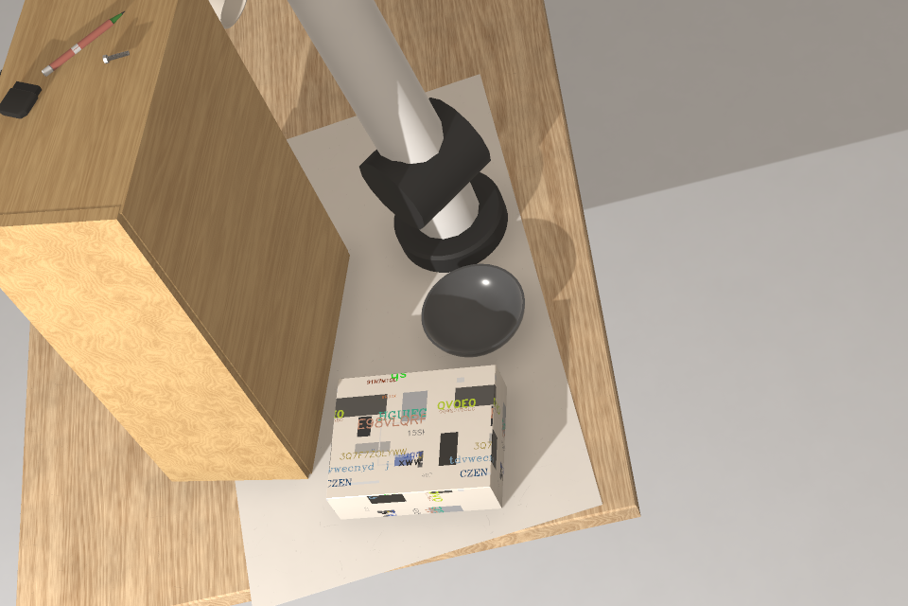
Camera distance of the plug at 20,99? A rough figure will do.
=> The plug at 20,99 sits 1.6 metres from the camera.
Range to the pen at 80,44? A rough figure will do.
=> From where the picture was taken, the pen at 80,44 is about 1.7 metres away.
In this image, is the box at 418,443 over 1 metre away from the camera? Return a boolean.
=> true
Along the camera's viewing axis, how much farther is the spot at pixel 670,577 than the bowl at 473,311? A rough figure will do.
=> The spot at pixel 670,577 is more remote from the camera than the bowl at 473,311 by 0.5 metres.
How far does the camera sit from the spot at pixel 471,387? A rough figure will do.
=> From where the picture was taken, the spot at pixel 471,387 is about 1.9 metres away.
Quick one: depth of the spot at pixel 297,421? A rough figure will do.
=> The spot at pixel 297,421 lies at roughly 1.9 metres from the camera.
